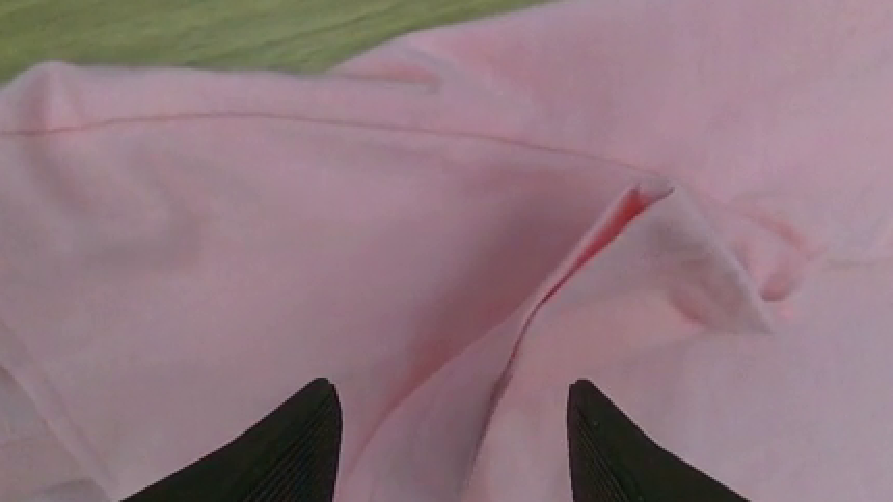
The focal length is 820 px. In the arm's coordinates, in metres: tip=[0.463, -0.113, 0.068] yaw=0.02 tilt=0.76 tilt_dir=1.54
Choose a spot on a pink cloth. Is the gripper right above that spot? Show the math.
Pink cloth: pixel (802, 191)
Spot straight below the gripper: (450, 335)
Gap right in the image ≈ 0.086 m
Gap up in the image ≈ 0.035 m
Image right, in the arm's axes = (cos(yaw), sin(yaw)) = (cos(0.02), sin(0.02)) = (1.000, 0.020)
Image up, in the arm's axes = (-sin(yaw), cos(yaw)) = (-0.020, 1.000)
Move = gap right × image right + gap up × image up = 0.086 × (1.000, 0.020) + 0.035 × (-0.020, 1.000) = (0.085, 0.037) m
Target = tip + move = (0.463, -0.113) + (0.085, 0.037) = (0.548, -0.076) m
Distance to move = √(0.085² + 0.037²) = 0.093 m
Lined up (within 0.02 m)? 0.093 ≥ 0.02, so no
